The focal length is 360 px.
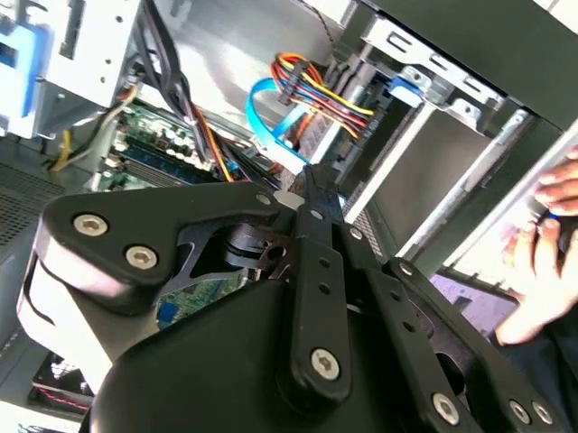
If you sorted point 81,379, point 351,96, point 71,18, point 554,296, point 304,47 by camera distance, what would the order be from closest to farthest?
point 71,18 → point 351,96 → point 304,47 → point 81,379 → point 554,296

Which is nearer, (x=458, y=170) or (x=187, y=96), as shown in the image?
(x=458, y=170)

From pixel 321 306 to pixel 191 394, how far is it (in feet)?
0.107

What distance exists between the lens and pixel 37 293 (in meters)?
0.078

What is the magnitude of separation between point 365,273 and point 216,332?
0.158 feet

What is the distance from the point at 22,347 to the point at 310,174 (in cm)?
34.9

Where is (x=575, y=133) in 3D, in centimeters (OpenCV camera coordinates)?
(30.3, -8.6, 37.3)

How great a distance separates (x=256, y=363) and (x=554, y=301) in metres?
0.494

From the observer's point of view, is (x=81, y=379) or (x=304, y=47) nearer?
(x=304, y=47)

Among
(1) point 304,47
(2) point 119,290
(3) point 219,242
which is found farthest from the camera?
(1) point 304,47

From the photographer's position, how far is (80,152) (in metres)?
0.337

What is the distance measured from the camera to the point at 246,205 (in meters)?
0.110

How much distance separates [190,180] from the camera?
34.3 centimetres

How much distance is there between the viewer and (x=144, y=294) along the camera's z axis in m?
0.070

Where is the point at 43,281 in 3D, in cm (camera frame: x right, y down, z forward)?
(-5.1, 1.4, 7.5)

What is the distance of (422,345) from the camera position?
0.264 ft

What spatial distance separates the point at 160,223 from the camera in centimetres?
8.4

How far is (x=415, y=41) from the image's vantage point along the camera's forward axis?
167mm

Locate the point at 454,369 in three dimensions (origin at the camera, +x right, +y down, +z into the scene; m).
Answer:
(0.047, 0.044, 0.100)

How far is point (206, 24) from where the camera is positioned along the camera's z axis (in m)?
0.310

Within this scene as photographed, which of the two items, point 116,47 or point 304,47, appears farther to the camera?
point 304,47

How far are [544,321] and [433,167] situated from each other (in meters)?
0.384

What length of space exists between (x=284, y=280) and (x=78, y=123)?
0.208 m
